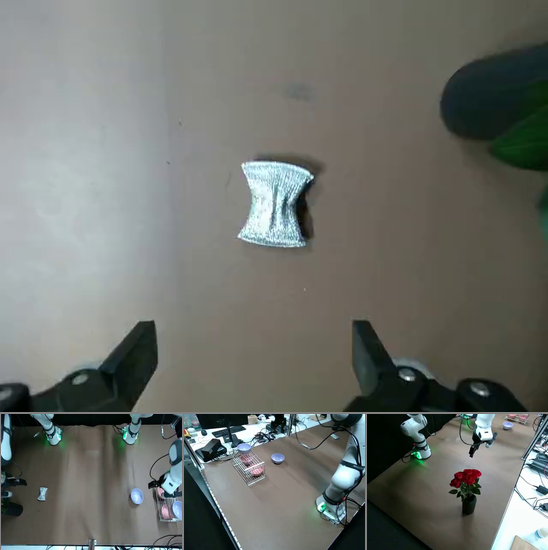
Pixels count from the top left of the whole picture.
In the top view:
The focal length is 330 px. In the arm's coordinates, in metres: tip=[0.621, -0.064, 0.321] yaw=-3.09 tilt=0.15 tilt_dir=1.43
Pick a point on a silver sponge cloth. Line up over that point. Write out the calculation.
Silver sponge cloth: pixel (274, 206)
Going straight down, the gripper lands at: (275, 191)
Error right in the image: about 0.000 m
Error up in the image: about -0.020 m
Image right, in the arm's axes = (cos(yaw), sin(yaw)) = (cos(-3.09), sin(-3.09)) = (-0.999, -0.052)
Image up, in the arm's axes = (-sin(yaw), cos(yaw)) = (0.052, -0.999)
Move = error right * image right + error up * image up = 0.000 * (-0.999, -0.052) + (-0.020) * (0.052, -0.999) = (-0.001, 0.020) m
Target = tip + move = (0.621, -0.064) + (-0.001, 0.020) = (0.620, -0.044) m
Distance to move = sqrt((-0.001)^2 + 0.020^2) = 0.02002 m
Lined up to begin with (within 0.02 m)? 0.02002 >= 0.02, so no
